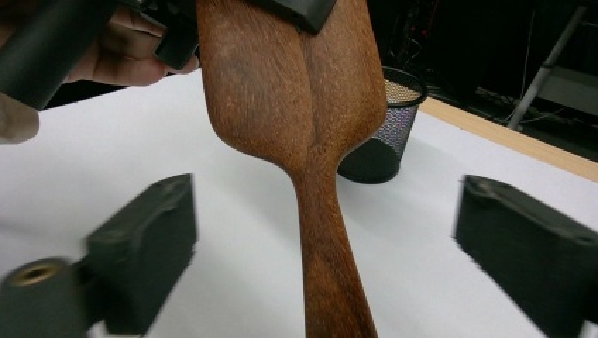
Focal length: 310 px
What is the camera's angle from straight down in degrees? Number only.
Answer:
49
